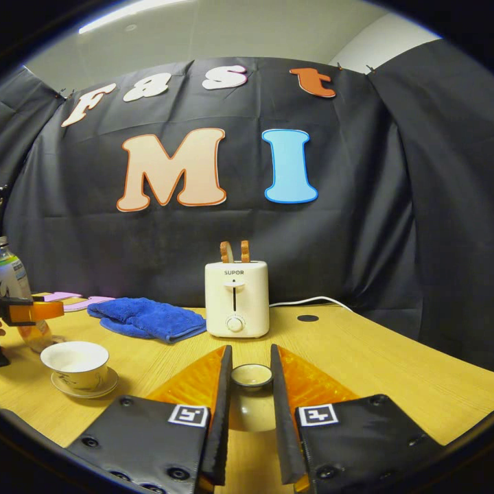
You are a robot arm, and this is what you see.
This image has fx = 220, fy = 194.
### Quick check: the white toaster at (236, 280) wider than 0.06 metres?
Yes.

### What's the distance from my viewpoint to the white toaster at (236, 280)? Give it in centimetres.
42.4 centimetres.

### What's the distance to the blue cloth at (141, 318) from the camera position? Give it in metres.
0.453 metres.

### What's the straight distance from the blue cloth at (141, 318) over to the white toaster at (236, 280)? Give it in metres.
0.258 metres.

